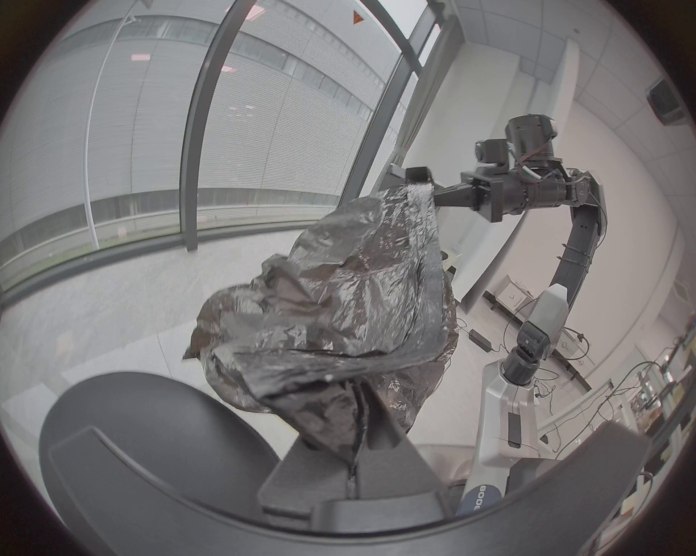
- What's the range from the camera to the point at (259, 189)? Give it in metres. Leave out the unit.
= 1.160
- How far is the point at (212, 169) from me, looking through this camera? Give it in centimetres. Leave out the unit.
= 82.3
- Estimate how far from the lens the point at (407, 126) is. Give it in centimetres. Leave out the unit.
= 160.6
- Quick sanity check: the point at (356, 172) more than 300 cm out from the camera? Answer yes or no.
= No
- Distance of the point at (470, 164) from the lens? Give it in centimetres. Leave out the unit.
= 159.1
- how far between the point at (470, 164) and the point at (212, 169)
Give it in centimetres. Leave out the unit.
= 228.5
